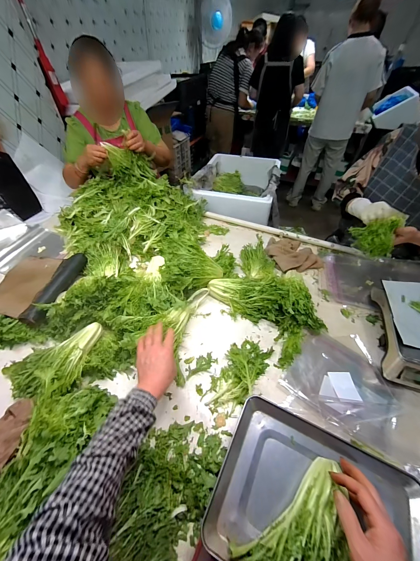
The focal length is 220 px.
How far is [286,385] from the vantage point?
1.925 feet

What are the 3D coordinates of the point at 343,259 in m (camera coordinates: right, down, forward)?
(0.534, -0.083, 0.888)

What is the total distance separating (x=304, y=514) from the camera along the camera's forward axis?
33.0cm

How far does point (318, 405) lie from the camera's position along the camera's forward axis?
0.55 meters

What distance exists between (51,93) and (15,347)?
1.27 meters

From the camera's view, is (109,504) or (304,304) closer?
(109,504)

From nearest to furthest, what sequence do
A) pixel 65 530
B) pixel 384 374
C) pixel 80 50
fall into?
pixel 65 530
pixel 384 374
pixel 80 50

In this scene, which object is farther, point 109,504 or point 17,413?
point 17,413

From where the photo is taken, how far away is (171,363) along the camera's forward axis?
1.561 feet

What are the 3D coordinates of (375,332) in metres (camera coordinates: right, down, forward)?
(0.522, 0.163, 0.698)

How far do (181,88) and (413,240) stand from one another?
8.051 ft

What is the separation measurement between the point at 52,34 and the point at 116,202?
1256mm

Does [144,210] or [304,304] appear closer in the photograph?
[304,304]

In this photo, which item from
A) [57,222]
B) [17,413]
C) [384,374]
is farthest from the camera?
[57,222]

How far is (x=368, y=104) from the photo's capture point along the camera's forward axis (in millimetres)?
1882

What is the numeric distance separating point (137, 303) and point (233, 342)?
31.4cm

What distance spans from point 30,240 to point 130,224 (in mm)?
448

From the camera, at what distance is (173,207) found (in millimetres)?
971

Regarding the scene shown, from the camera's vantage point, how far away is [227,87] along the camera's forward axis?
7.011ft

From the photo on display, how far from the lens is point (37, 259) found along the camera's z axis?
874 millimetres

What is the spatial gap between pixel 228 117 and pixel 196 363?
8.152 ft

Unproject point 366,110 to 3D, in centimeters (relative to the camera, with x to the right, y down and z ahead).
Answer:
(146.3, -158.7, 207.7)

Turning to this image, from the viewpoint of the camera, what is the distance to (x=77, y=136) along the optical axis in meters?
1.03
